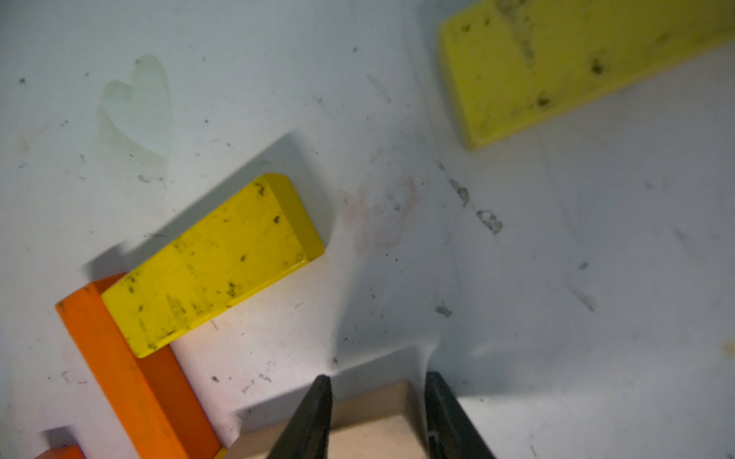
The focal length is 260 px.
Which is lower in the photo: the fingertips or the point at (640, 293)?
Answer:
The fingertips are lower in the photo.
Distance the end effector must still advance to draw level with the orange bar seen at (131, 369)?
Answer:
11 millimetres in the pointing direction.
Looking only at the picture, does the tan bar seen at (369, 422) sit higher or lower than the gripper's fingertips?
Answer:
In the picture, the tan bar seen at (369, 422) appears lower than the gripper's fingertips.
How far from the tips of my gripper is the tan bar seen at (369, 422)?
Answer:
The gap is 11 millimetres.
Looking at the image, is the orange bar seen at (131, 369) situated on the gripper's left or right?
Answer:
From what I can see, left.
